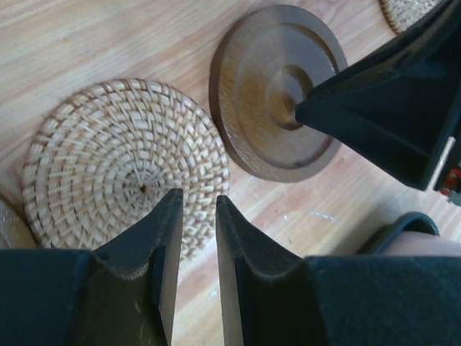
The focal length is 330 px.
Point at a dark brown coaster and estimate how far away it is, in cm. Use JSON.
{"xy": [278, 92], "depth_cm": 20.2}
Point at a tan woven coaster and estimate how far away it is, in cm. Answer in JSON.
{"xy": [126, 163], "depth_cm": 16.2}
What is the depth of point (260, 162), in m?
0.195
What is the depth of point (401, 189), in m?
0.280
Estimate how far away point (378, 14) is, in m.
0.251
